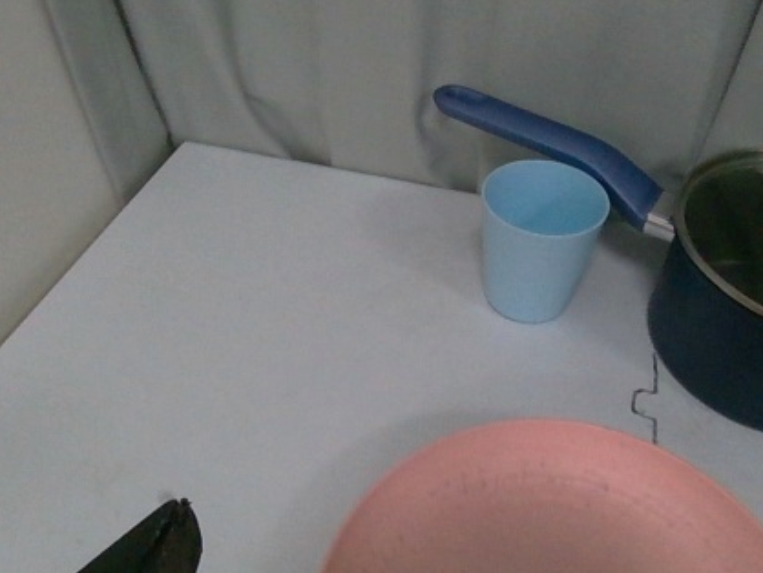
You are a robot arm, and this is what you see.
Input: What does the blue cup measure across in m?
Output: It measures about 0.067 meters.
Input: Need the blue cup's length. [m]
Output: Maybe 0.101 meters.
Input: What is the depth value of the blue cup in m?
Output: About 0.474 meters.
